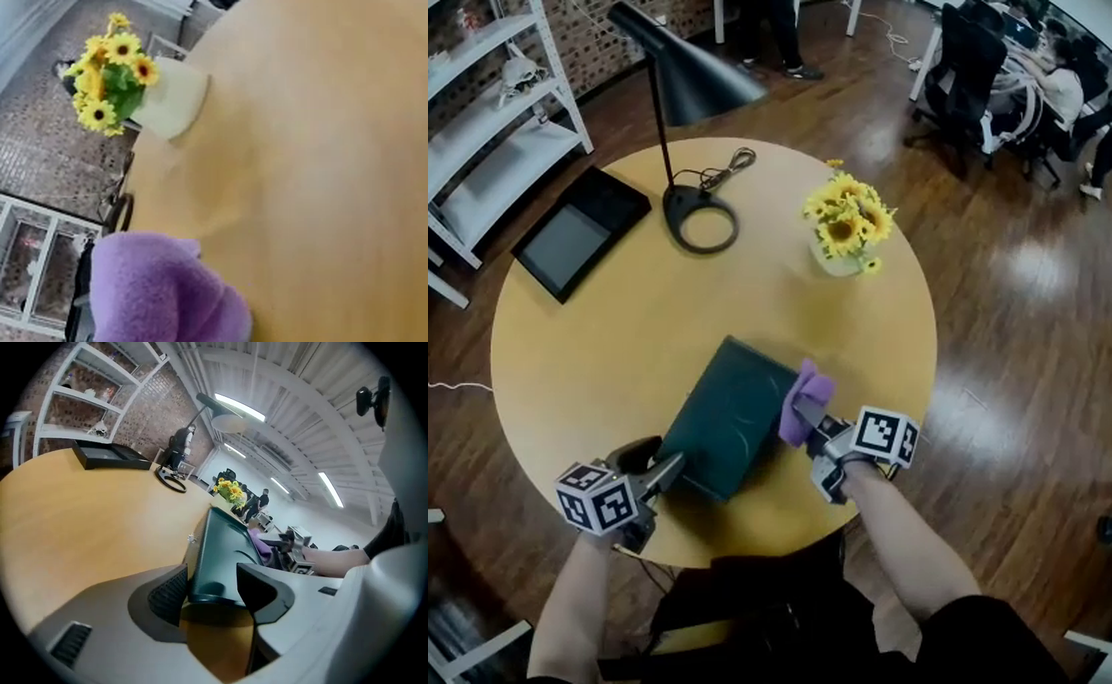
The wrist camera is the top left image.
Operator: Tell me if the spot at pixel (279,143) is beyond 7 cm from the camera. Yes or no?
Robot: yes
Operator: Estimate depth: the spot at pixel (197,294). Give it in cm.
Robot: 9.2 cm or so.
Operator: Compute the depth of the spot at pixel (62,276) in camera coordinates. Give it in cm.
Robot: 176.0 cm or so.
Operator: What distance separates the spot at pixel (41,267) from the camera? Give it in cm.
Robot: It's 124.6 cm away.
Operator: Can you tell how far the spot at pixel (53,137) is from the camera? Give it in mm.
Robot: 2368 mm or so.
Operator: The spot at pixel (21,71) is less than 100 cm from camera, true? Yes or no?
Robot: no
